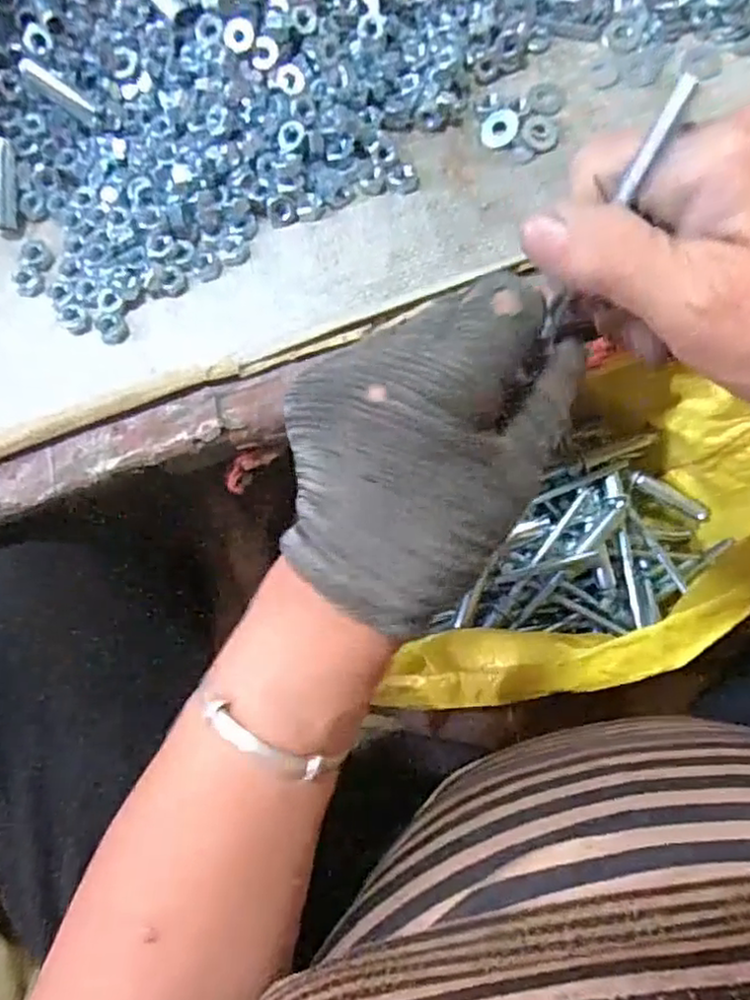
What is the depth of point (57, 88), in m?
0.333
